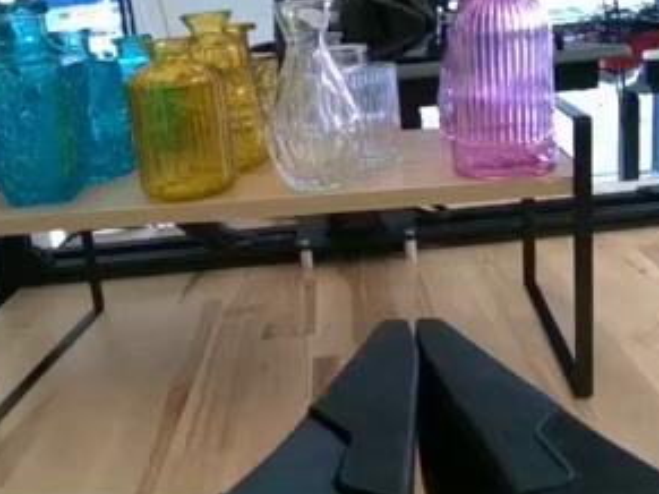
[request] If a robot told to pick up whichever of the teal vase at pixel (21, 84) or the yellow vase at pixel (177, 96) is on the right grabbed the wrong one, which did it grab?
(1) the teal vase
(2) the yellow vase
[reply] 1
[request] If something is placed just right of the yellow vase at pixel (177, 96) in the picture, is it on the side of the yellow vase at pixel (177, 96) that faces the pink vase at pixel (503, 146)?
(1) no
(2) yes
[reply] 2
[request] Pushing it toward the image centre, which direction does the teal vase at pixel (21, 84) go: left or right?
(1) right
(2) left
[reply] 1
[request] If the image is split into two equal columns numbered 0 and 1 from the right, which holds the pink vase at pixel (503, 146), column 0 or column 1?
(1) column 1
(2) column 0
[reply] 2
